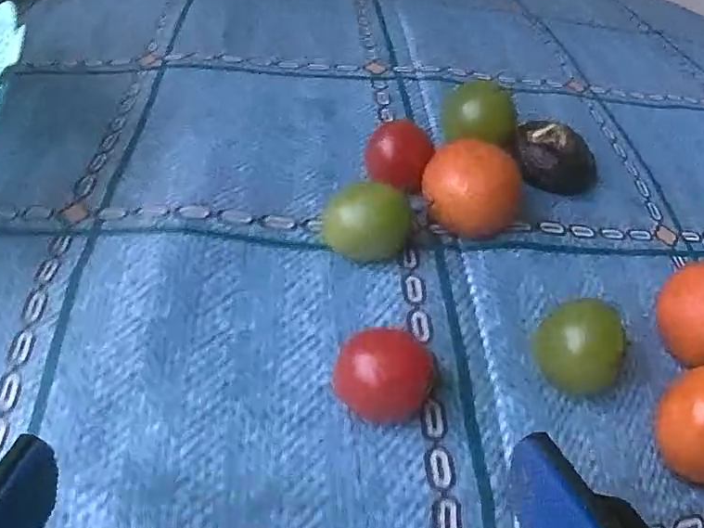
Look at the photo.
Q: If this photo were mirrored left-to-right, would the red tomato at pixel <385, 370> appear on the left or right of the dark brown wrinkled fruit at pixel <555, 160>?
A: right
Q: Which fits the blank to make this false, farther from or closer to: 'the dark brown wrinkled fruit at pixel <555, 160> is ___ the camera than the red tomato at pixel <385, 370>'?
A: closer to
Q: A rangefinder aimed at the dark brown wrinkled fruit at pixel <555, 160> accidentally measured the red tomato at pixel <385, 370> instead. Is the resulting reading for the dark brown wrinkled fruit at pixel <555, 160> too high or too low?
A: too low
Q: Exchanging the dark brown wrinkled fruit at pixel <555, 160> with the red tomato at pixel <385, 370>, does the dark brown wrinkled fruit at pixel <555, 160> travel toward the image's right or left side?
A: left
